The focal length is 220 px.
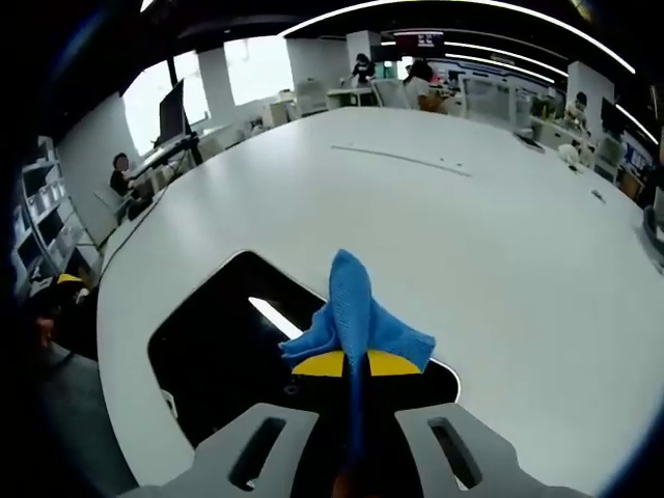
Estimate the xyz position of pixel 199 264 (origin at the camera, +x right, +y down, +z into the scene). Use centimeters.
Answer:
(-16.8, 1.2, 21.3)

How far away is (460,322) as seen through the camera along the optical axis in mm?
136

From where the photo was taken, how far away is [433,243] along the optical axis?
0.640ft

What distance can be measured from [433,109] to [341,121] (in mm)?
1691

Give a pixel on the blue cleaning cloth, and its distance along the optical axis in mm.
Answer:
[356, 311], 112 mm

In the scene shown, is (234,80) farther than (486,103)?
Yes

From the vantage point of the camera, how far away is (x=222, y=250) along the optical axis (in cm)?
22.4

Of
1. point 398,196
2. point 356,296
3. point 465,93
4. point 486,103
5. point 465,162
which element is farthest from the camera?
point 465,93

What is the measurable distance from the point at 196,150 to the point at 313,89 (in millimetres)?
3108

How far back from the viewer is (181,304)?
6.59 inches

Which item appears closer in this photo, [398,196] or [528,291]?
[528,291]

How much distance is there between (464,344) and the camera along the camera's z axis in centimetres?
12.3

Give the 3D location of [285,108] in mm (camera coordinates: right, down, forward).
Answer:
(-1182, -2888, 3539)

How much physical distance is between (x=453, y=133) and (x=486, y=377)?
0.610 meters

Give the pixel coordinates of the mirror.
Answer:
[213,342]

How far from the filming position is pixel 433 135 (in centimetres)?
46.6

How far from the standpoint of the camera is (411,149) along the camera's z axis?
0.382m

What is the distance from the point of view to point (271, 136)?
2.105 ft

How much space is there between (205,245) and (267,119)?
476.3 centimetres
